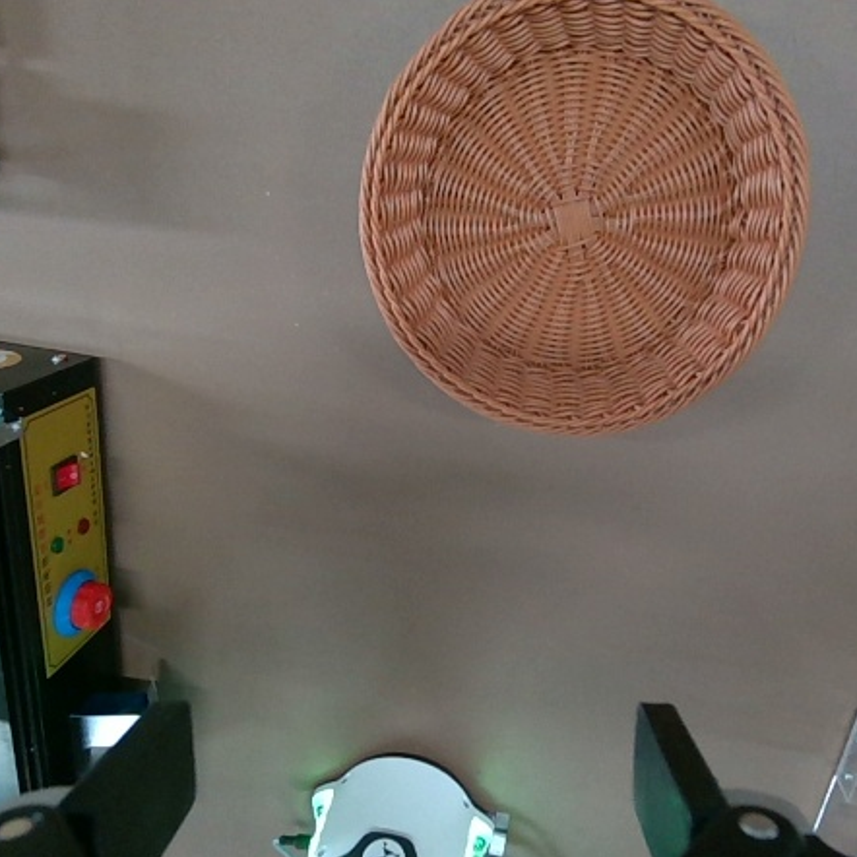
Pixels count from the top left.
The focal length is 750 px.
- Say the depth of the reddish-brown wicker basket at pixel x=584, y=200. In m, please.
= 0.528
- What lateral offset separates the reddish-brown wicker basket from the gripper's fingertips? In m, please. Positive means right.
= 0.090
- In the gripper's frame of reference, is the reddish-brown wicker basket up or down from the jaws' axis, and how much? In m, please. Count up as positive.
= 0.181
